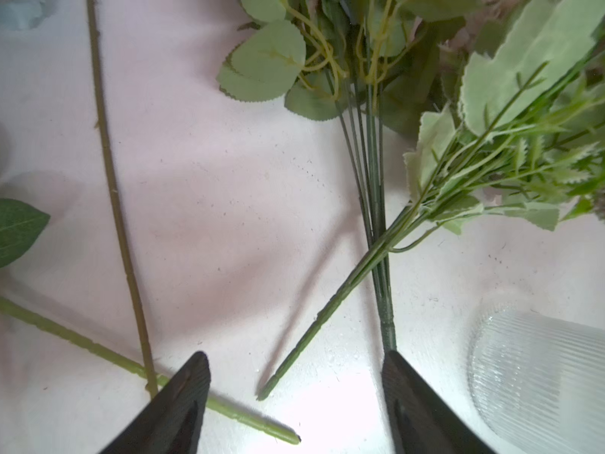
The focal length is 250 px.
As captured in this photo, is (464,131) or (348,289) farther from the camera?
(348,289)

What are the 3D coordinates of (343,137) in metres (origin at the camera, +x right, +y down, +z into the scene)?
(0.031, -0.062, 0.188)

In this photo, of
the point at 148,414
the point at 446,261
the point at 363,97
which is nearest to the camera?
the point at 148,414

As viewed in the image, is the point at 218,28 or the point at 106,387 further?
the point at 218,28

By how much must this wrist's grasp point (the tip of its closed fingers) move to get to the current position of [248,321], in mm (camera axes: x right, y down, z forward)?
(-30, 4, 60)

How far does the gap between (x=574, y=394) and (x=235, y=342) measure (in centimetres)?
19.4

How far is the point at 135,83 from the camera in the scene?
6.14 inches

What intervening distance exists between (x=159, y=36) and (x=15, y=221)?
0.131 m

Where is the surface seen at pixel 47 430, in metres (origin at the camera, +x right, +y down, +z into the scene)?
(-0.127, 0.094, 0.124)

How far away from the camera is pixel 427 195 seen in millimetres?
139

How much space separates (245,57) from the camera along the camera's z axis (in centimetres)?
12.8

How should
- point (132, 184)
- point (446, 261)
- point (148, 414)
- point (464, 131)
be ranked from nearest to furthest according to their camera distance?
point (148, 414), point (464, 131), point (132, 184), point (446, 261)

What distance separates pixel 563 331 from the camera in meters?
0.168

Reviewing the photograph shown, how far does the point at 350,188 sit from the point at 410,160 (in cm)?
4.6

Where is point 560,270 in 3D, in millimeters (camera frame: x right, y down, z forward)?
(222, 35, 224)

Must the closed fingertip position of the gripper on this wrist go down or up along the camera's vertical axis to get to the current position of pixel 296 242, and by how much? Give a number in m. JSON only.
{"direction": "up", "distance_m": 0.040}

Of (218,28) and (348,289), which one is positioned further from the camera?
(218,28)

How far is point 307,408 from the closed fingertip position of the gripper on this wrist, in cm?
8.3

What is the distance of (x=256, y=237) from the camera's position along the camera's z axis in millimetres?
162

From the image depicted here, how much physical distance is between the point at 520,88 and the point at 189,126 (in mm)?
173

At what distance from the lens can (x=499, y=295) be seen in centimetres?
20.5

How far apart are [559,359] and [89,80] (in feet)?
1.083

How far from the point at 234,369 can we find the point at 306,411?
0.051 meters

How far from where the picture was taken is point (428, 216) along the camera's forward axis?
0.147 meters

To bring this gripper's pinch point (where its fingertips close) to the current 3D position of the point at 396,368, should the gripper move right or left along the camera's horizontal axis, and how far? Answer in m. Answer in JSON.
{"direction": "right", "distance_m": 0.034}

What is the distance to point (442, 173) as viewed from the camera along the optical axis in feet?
0.451

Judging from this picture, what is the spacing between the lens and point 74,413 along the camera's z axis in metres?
0.128
